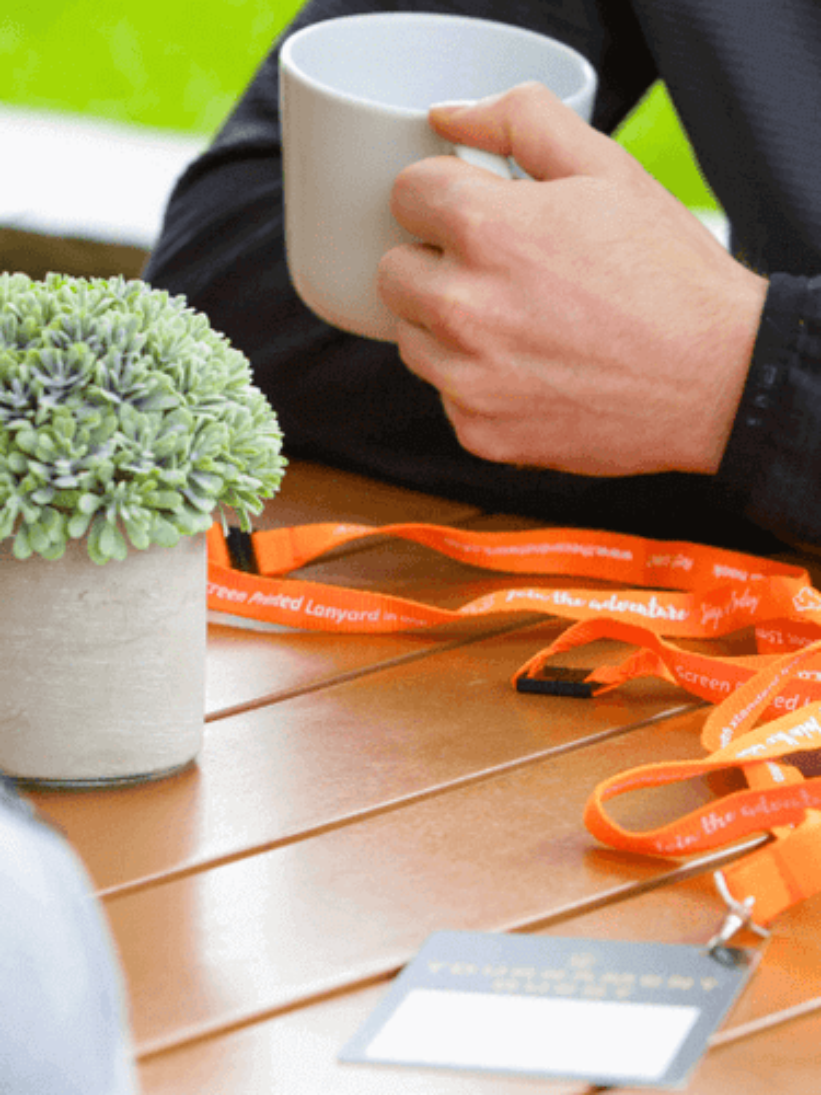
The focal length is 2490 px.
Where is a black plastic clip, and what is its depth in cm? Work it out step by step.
Pixel: (559, 682)
Opposite edges: (517, 682), (594, 684)
Size in pixels = √((594 - 517)² + (684 - 682)²) = 77 px
Actual size ≈ 2.2 cm
Depth = focal length × actual size / size in pixels = 2490 × 2.2 / 77 = 71.1 cm
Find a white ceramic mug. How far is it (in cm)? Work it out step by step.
Pixel: (386, 134)
Opposite edges: (290, 270), (473, 20)
Size in pixels = √((473 - 290)² + (270 - 20)²) = 310 px
Actual size ≈ 9.5 cm
Depth = focal length × actual size / size in pixels = 2490 × 9.5 / 310 = 76.3 cm
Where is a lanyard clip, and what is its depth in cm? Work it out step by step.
Pixel: (734, 916)
Opposite edges: (721, 872), (727, 942)
Size in pixels = √((727 - 721)² + (942 - 872)²) = 70 px
Actual size ≈ 1.7 cm
Depth = focal length × actual size / size in pixels = 2490 × 1.7 / 70 = 60.5 cm
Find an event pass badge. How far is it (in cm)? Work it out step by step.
Pixel: (554, 1006)
Opposite edges: (371, 1015), (738, 993)
Size in pixels = √((738 - 371)² + (1015 - 993)²) = 368 px
Actual size ≈ 8.2 cm
Depth = focal length × actual size / size in pixels = 2490 × 8.2 / 368 = 55.5 cm
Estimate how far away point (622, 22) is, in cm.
97.0
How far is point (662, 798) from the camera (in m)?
0.65
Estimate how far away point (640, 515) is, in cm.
86.8
